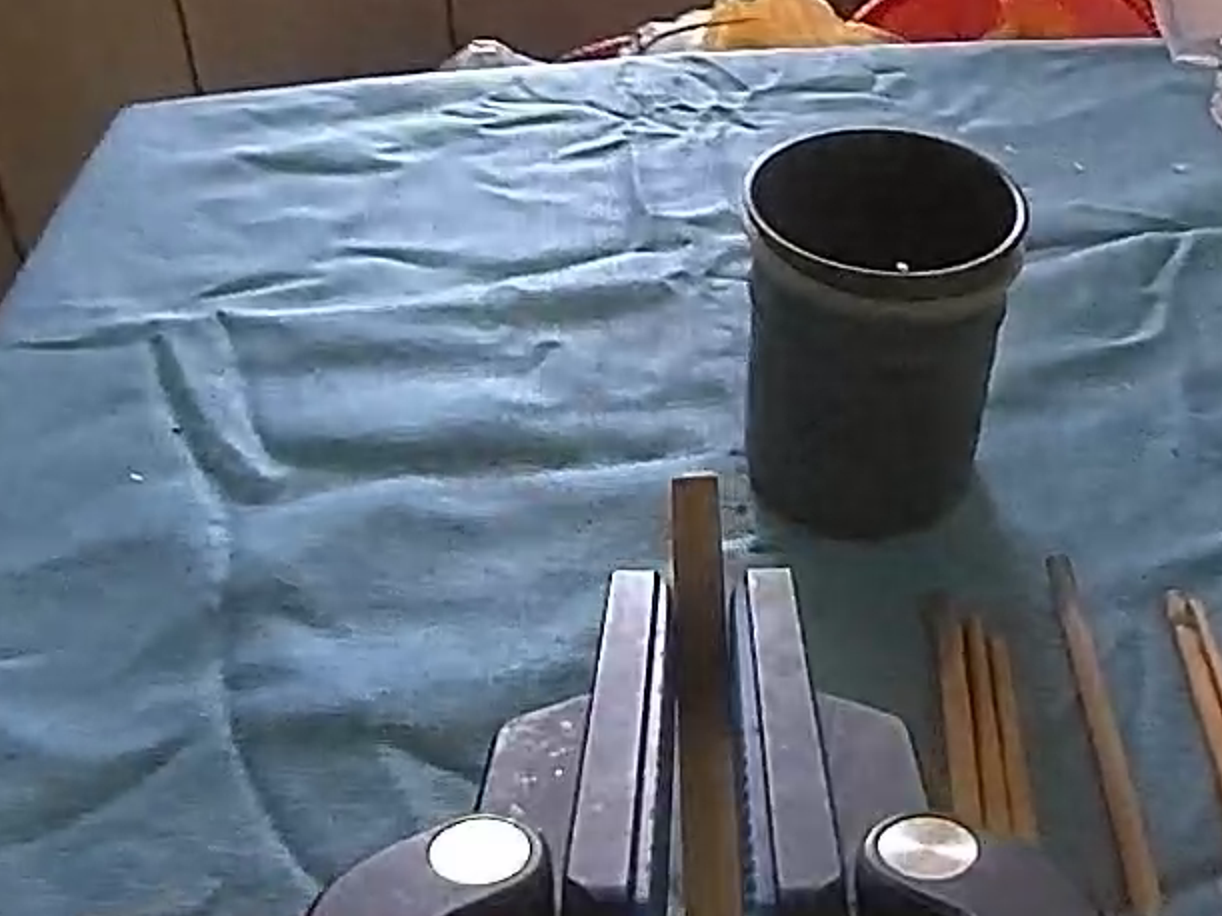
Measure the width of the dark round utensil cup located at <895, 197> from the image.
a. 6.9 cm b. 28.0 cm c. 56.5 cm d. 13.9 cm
a.

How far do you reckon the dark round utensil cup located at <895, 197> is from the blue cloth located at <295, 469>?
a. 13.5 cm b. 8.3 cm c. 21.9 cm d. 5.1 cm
c.

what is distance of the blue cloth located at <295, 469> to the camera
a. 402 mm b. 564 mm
a.

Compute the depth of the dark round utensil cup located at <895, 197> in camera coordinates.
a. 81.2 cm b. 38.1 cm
b.

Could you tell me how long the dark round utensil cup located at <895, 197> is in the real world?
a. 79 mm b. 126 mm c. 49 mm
b.

